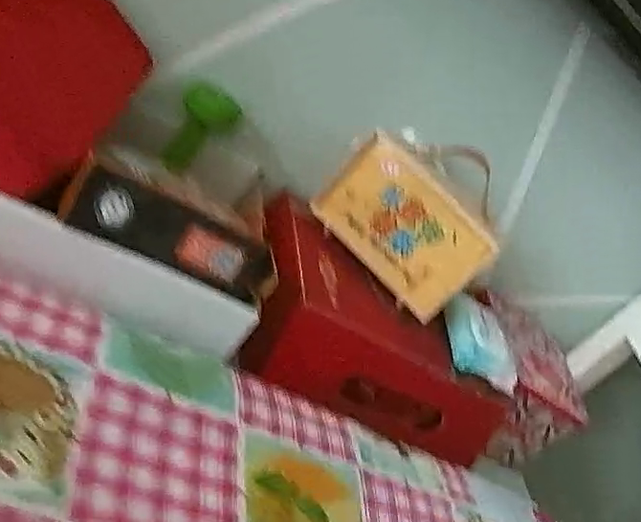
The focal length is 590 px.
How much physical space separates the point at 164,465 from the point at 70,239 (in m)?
0.199

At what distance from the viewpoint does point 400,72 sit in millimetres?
715

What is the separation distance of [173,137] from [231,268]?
303mm

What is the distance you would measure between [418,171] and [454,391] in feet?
0.847

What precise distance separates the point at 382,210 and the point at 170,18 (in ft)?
1.138

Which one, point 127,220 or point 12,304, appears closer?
point 12,304

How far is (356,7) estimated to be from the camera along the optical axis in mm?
667

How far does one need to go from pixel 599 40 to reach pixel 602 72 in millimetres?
47

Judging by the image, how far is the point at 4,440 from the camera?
30.9cm

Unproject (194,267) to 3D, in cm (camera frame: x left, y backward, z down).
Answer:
(10.6, -49.4, 0.3)

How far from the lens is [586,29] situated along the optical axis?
2.229ft

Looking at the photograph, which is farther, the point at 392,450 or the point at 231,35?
the point at 231,35

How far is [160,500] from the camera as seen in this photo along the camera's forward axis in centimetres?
34.7

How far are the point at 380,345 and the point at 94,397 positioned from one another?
321mm

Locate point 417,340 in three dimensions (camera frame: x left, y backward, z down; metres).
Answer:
(-0.112, -0.670, 0.091)

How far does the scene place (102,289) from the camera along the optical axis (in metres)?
0.468

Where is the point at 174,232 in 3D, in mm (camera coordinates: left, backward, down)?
(119, -477, -27)

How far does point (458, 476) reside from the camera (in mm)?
590

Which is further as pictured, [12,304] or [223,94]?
[223,94]

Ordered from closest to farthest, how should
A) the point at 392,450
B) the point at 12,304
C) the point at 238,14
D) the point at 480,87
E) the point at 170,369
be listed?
1. the point at 12,304
2. the point at 170,369
3. the point at 392,450
4. the point at 238,14
5. the point at 480,87

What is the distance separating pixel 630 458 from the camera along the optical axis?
1209mm

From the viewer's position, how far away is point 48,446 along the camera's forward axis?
326mm

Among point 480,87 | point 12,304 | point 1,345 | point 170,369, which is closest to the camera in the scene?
point 1,345
